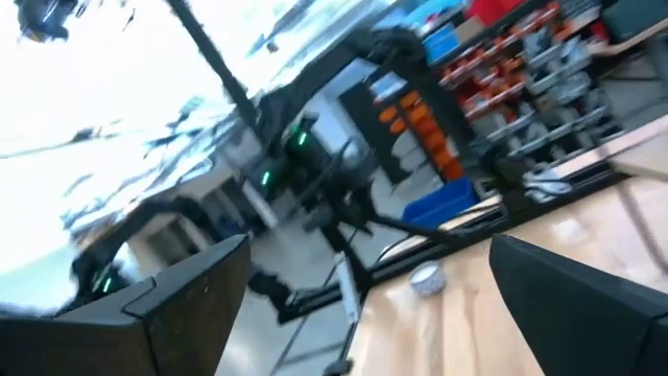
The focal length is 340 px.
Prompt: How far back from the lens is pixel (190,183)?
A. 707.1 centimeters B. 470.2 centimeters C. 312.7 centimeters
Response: B.

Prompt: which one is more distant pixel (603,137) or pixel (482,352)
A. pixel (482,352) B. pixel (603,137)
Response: B.

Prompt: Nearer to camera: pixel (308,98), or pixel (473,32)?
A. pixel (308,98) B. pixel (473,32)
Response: A.

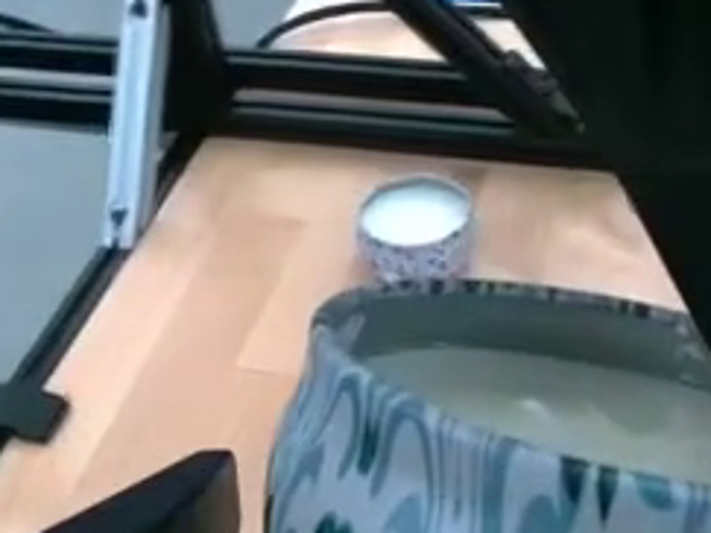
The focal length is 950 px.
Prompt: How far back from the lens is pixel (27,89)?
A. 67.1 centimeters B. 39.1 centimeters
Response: A.

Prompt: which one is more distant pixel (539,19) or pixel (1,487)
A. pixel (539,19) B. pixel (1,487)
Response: B.

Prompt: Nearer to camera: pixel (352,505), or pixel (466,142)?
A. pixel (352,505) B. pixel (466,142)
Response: A.

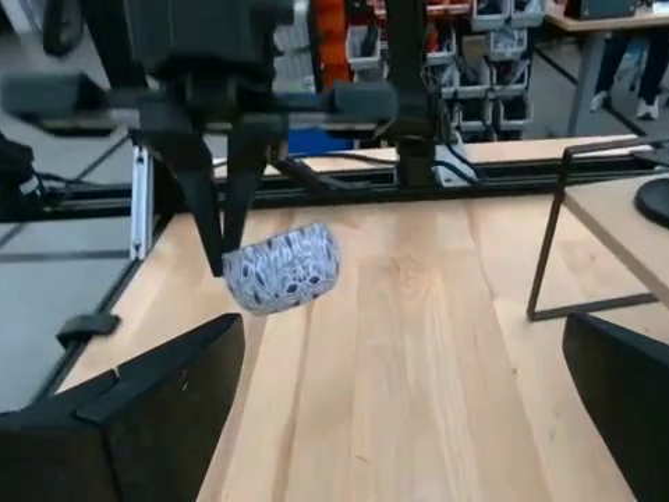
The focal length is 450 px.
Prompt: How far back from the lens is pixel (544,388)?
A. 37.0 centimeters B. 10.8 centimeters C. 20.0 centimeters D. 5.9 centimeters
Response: A.

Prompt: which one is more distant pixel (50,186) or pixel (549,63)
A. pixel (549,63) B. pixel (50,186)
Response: A.

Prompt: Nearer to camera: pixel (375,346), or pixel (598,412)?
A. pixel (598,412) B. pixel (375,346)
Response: A.

